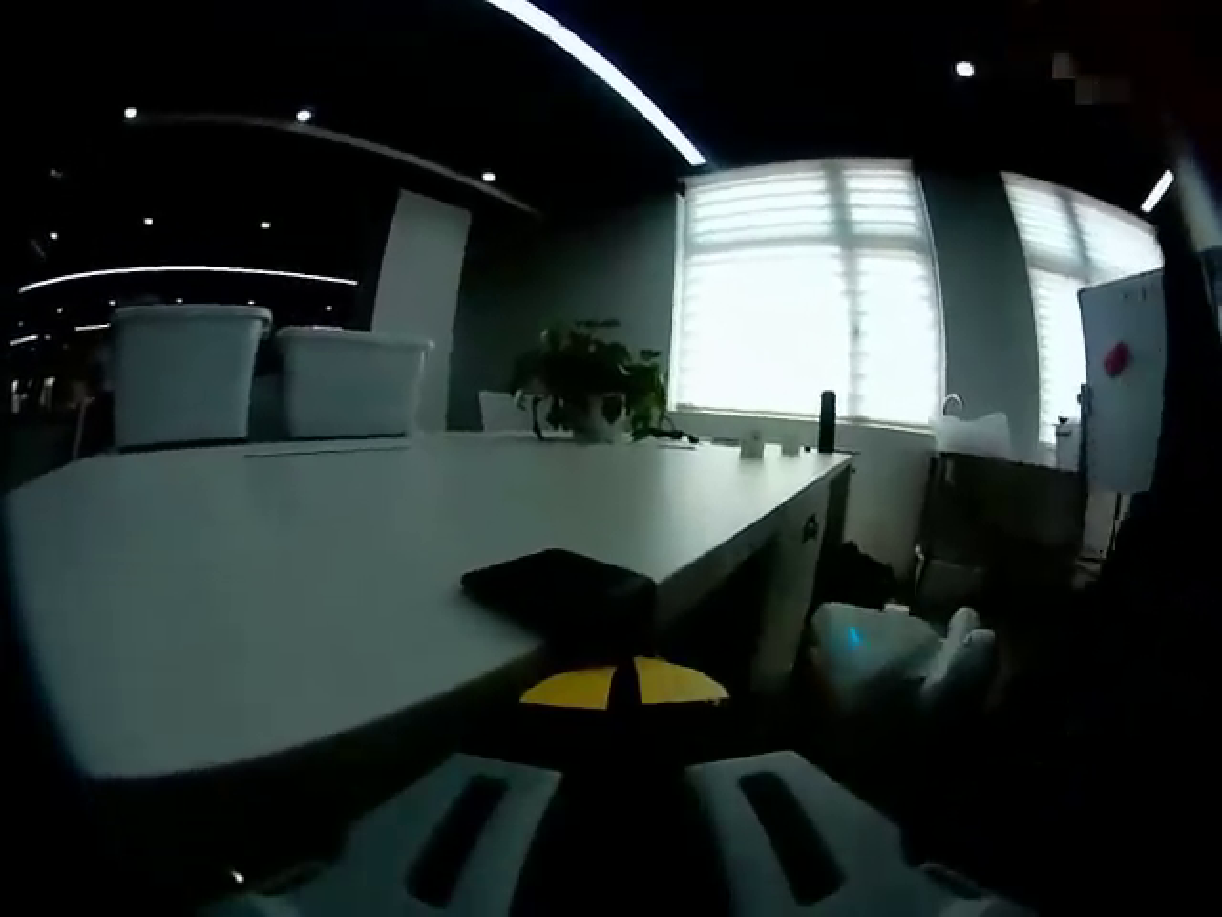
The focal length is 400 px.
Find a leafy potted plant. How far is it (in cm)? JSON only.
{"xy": [600, 390], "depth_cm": 97.1}
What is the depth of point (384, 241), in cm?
231.2
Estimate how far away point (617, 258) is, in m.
2.822
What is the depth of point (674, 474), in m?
0.492
